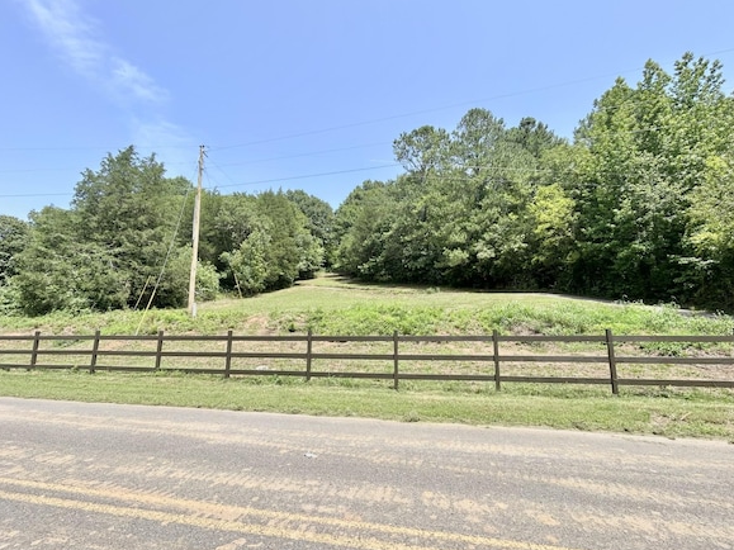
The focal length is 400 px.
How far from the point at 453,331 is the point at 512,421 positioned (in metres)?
9.10

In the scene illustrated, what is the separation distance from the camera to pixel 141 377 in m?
11.9

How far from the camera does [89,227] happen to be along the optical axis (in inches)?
1127

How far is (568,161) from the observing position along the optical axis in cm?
3642

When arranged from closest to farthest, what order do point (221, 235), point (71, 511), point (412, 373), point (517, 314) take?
point (71, 511) → point (412, 373) → point (517, 314) → point (221, 235)

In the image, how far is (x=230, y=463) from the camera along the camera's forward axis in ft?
15.2

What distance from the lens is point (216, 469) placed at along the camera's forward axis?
4.43 m

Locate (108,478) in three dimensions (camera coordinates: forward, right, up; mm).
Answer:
(4148, -2690, -2119)

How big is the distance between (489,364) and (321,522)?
9.90m

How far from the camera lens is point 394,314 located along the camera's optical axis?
58.1 feet

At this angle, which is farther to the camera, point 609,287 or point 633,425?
point 609,287

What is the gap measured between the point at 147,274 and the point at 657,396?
98.6 ft

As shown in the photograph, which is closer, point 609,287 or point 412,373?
point 412,373

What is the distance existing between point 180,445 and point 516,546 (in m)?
4.40

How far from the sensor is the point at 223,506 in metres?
3.49

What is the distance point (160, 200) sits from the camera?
33.2 meters

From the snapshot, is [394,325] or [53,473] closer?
[53,473]

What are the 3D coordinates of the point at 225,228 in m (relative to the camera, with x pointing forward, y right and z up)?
(45.14, -15.98, 5.20)

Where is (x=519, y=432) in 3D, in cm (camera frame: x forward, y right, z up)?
(617, 237, -246)

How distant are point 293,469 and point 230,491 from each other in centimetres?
80

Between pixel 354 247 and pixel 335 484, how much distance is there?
51.9 metres

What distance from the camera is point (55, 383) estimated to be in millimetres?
10939

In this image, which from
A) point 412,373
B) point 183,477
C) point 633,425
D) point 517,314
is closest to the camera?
point 183,477
